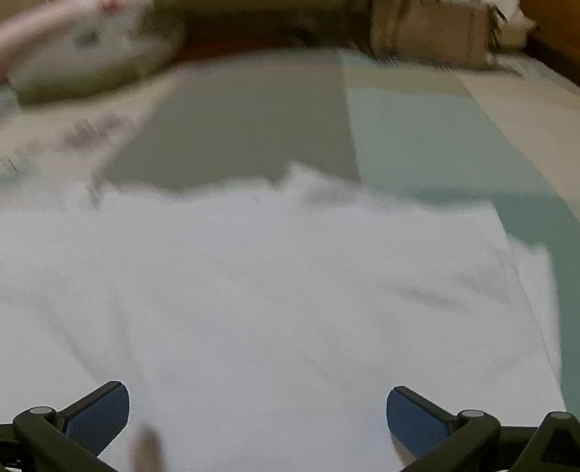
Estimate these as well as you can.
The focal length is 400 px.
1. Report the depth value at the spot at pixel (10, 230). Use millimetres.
269 millimeters
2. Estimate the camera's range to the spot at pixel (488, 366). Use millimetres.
159 millimeters
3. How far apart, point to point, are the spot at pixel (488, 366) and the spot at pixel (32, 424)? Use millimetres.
174 millimeters
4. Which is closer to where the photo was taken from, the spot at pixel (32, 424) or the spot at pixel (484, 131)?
the spot at pixel (32, 424)
